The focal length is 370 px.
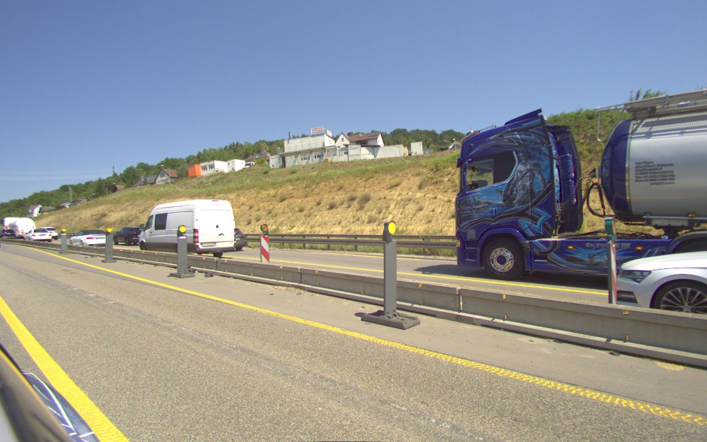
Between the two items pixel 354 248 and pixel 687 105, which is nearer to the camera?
pixel 687 105

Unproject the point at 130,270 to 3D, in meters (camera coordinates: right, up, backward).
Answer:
(-7.44, -1.71, -12.59)

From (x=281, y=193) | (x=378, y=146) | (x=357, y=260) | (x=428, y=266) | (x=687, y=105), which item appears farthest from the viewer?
(x=378, y=146)

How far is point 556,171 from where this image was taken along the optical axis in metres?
8.35

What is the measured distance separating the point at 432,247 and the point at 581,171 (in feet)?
24.5

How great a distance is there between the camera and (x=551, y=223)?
8.42 m

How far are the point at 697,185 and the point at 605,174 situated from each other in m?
1.78

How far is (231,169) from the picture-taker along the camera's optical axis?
3126 inches

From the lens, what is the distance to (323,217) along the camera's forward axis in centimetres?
2851

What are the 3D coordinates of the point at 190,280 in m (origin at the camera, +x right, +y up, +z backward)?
(-4.41, -1.64, -10.26)

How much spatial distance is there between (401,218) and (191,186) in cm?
6084

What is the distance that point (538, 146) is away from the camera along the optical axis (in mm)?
8545

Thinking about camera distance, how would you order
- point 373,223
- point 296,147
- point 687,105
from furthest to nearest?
point 296,147 → point 373,223 → point 687,105

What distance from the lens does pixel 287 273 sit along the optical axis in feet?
28.6

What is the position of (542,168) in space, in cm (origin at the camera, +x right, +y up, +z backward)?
(452, 116, -855)

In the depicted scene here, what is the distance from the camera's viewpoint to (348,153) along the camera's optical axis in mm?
71953

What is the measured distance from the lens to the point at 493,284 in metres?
8.41

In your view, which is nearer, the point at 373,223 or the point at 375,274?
the point at 375,274

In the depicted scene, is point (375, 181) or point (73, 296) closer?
point (73, 296)

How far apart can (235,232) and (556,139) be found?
40.4 feet

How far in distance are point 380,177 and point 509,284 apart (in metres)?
22.6

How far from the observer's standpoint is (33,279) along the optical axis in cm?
1076

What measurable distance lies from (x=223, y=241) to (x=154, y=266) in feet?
8.82
